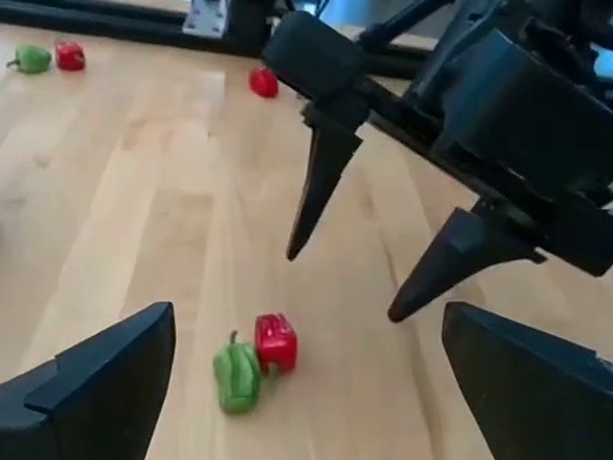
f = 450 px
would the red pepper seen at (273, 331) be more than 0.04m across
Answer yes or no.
no
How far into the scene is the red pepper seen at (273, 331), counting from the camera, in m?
Maybe 0.260m.
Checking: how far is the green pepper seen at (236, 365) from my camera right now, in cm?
About 24.3cm from the camera.
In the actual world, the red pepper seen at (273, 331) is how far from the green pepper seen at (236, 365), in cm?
3.1cm
